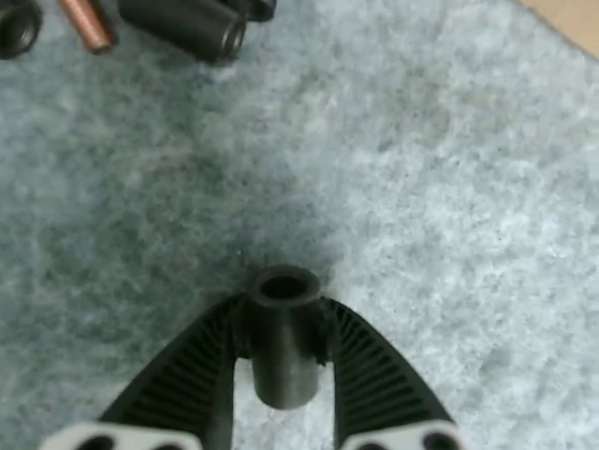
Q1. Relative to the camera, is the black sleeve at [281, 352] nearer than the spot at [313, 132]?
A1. yes

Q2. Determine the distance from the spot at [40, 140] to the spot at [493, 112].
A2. 14.4cm

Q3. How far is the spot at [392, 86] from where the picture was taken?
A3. 14.0cm

